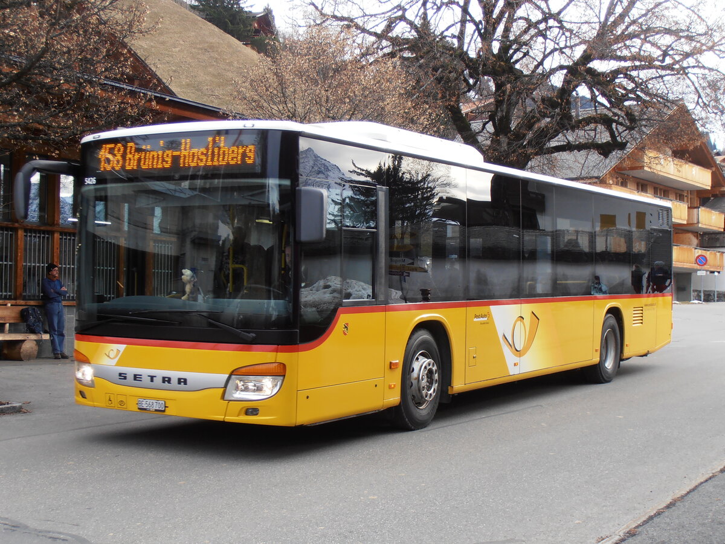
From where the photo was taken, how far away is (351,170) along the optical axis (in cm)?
744

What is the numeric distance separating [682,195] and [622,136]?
38.6 meters

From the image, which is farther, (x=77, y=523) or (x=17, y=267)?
(x=17, y=267)

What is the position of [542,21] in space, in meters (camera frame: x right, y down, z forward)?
(5.05, -7.04, 22.56)

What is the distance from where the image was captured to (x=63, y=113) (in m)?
12.5

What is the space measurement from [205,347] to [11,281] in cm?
909

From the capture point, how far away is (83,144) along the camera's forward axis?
24.4 ft

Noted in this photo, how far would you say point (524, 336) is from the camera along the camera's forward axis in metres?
10.2

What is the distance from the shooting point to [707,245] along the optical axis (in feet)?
222

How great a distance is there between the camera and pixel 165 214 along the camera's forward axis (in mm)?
6953

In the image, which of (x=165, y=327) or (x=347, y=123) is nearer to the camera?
(x=165, y=327)

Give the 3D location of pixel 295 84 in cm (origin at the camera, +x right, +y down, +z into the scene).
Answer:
(-143, -403, 1723)

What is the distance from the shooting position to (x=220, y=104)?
72.0 ft

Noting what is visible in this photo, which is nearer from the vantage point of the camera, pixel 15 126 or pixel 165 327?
pixel 165 327

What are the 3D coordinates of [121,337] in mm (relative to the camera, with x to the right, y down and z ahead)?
(-2135, 580, 7102)

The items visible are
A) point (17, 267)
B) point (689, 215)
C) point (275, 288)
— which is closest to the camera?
point (275, 288)

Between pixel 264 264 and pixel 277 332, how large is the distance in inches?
22.5

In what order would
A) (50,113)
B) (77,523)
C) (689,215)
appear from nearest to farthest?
(77,523), (50,113), (689,215)

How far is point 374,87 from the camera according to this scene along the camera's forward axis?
17.3m

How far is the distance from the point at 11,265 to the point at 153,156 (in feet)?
27.8

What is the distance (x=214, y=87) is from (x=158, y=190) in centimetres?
1868

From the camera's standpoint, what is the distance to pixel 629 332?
13.5m

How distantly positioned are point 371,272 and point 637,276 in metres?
7.54
